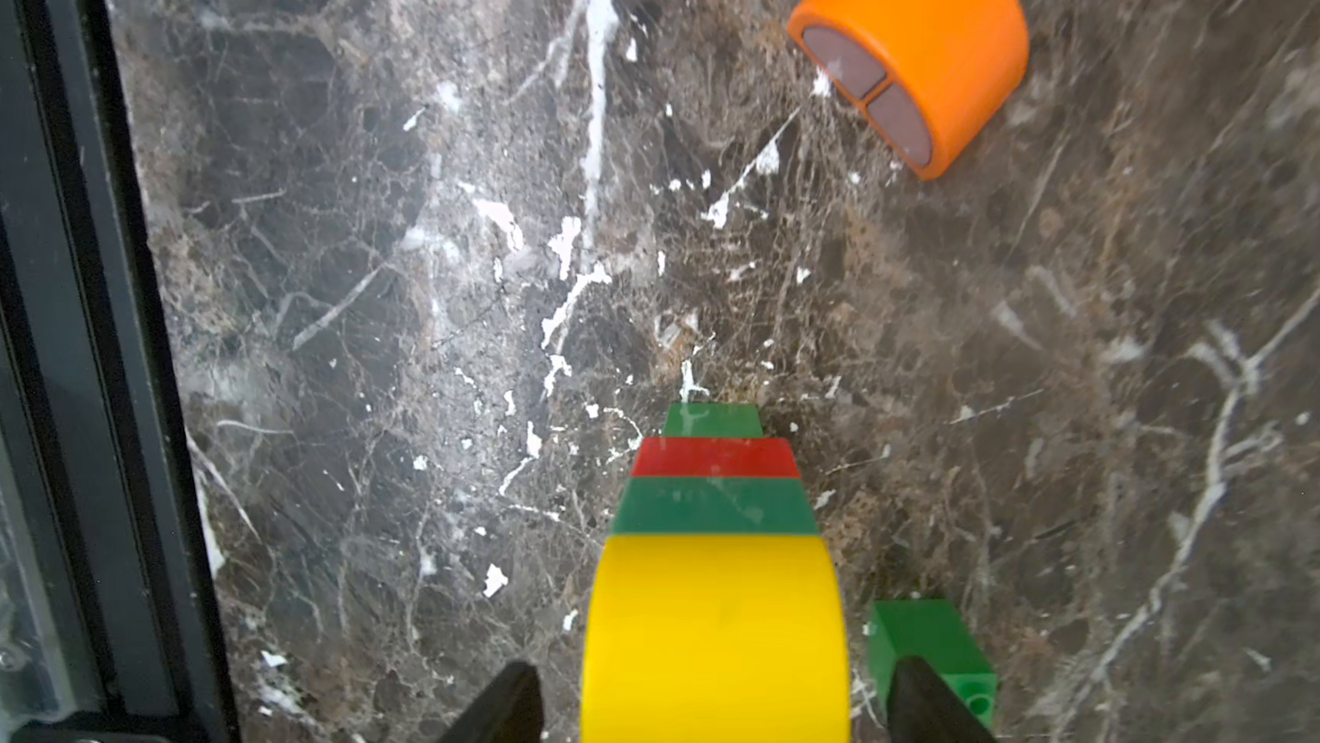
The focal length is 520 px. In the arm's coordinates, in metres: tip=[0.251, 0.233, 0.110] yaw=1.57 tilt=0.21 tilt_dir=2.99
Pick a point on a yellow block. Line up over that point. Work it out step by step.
Yellow block: at (714, 733)
Going straight down, the gripper lands at: (710, 460)
Error right in the picture ≈ -0.002 m
Error up in the picture ≈ 0.021 m (as if seen from straight overhead; perspective puts the point's pixel below the landing spot)
Picture right, in the arm's axes = (cos(yaw), sin(yaw)) = (cos(1.57), sin(1.57)) = (0.001, 1.000)
Picture up, in the arm's axes = (-sin(yaw), cos(yaw)) = (-1.000, 0.001)
Move = error right × picture right + error up × picture up = -0.002 × (0.001, 1.000) + 0.021 × (-1.000, 0.001) = (-0.021, -0.002) m
Target = tip + move = (0.251, 0.233) + (-0.021, -0.002) = (0.230, 0.231) m
Length of the move = √((-0.021)² + (-0.002)²) = 0.021 m
Lined up before the move (within 0.02 m)? 0.021 ≥ 0.02, so no
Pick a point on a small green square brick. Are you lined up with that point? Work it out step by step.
Small green square brick: at (915, 627)
Going straight down, the gripper lands at: (710, 460)
Error right in the picture ≈ 0.077 m
Error up in the picture ≈ -0.057 m
Picture right, in the arm's axes = (cos(yaw), sin(yaw)) = (cos(1.57), sin(1.57)) = (0.001, 1.000)
Picture up, in the arm's axes = (-sin(yaw), cos(yaw)) = (-1.000, 0.001)
Move = error right × picture right + error up × picture up = 0.077 × (0.001, 1.000) + (-0.057) × (-1.000, 0.001) = (0.057, 0.077) m
Target = tip + move = (0.251, 0.233) + (0.057, 0.077) = (0.308, 0.310) m
Length of the move = √(0.057² + 0.077²) = 0.096 m
Lined up (within 0.02 m)? 0.096 ≥ 0.02, so no
